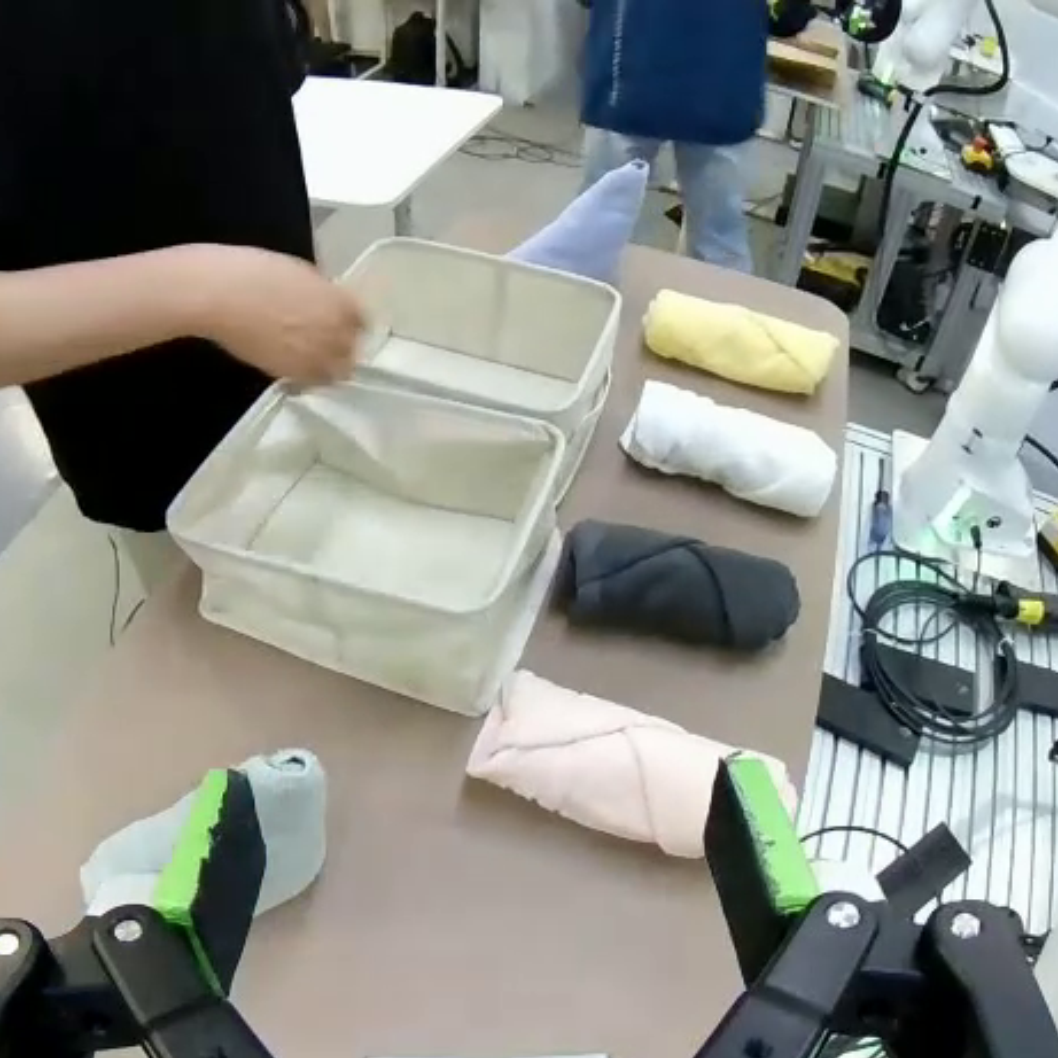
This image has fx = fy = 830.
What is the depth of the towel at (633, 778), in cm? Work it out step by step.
Real size ≈ 9.1 cm
Endpoints: (614, 833), (655, 716)
Apparent size = √((655 − 614)² + (833 − 716)²) = 124 px
Distance = focal length × real size ÷ apparent size = 830 × 9.1 ÷ 124 = 60.9 cm
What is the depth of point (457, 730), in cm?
65.7
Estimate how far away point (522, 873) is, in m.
0.58
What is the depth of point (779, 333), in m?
0.90
